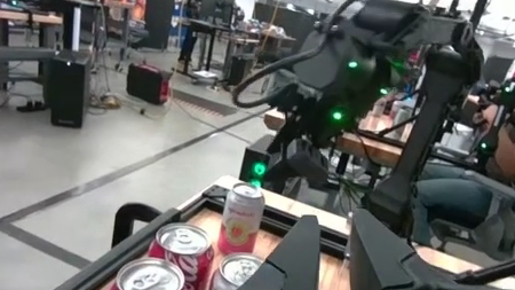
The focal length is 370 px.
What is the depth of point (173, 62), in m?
5.726
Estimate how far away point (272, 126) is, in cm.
187.3
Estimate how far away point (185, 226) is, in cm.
39.9
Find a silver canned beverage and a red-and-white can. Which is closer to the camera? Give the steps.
Silver canned beverage: at (149, 287), depth ≈ 30.3 cm
Red-and-white can: at (245, 200), depth ≈ 60.9 cm
Depths: 30.3 < 60.9
Closer: silver canned beverage
